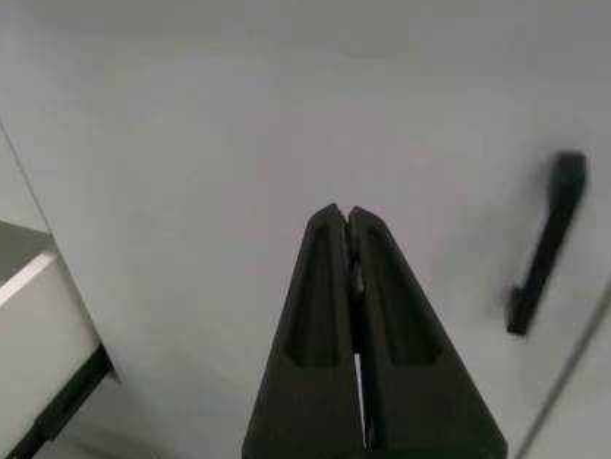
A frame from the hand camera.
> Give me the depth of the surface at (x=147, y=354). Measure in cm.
45.7
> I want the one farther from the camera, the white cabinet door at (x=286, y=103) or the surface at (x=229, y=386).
surface at (x=229, y=386)
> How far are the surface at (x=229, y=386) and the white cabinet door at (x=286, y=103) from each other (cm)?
29.4
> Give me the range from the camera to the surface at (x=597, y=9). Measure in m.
0.169
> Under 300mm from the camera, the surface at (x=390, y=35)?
Yes.
